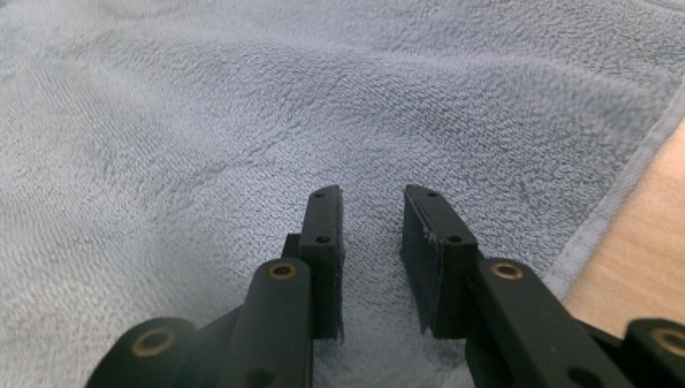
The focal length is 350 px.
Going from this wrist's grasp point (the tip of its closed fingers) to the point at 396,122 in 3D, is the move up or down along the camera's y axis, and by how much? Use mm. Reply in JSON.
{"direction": "up", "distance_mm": 35}

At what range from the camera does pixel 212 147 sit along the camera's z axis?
0.15 metres

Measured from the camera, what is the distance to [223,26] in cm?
19.2

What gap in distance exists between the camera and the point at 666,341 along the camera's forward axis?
55mm

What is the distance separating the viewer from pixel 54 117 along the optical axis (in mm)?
176

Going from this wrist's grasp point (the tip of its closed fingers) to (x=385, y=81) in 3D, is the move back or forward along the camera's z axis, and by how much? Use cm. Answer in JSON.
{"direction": "forward", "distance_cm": 4.1}

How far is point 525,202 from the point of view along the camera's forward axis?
10.8 cm

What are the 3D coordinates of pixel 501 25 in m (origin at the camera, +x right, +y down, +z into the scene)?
(0.075, -0.079, 0.165)

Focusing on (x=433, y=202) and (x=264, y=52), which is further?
(x=264, y=52)

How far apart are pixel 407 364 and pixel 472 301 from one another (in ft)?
0.10

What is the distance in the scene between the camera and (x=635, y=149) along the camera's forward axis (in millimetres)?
109

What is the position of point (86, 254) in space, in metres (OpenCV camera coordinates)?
(-0.093, 0.022, 0.127)

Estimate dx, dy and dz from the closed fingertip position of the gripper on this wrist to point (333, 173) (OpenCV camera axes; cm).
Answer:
(-1.2, -1.4, 2.0)

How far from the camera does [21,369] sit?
4.10 inches

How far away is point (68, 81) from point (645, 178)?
0.840ft

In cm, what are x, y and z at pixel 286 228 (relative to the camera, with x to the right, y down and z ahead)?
(-1.9, 1.2, 11.8)

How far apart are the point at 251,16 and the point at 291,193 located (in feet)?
0.42

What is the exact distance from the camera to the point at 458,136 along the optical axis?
5.10 inches

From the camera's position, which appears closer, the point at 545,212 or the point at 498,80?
the point at 545,212

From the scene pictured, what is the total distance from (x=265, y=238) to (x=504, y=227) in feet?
0.25

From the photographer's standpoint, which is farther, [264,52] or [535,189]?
[264,52]

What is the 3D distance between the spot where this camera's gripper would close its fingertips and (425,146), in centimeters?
3.8

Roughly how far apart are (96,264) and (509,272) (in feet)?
0.43

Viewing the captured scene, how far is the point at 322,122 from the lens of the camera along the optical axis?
0.492ft

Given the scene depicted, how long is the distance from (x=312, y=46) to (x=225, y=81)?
0.151 feet
